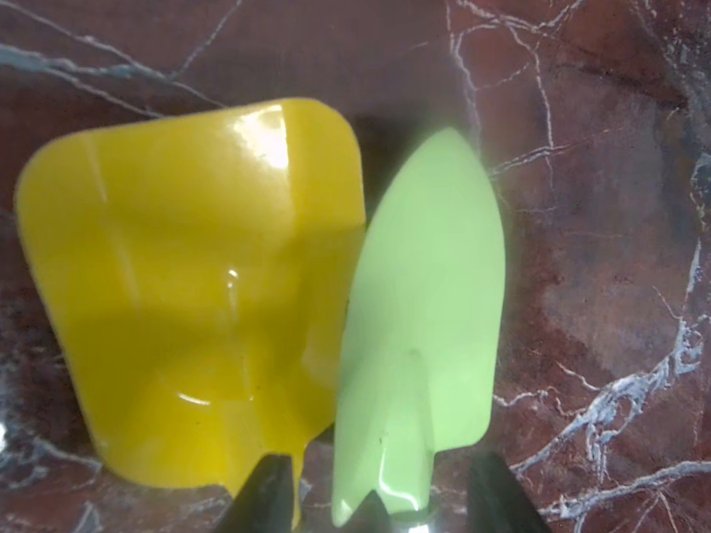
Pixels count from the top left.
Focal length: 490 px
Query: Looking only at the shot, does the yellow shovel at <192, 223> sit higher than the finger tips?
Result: Yes.
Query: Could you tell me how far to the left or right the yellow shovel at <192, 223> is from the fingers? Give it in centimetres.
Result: 4 cm left, approximately.
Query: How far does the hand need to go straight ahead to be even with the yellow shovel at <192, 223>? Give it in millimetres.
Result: Roughly 32 mm ahead of the tips.
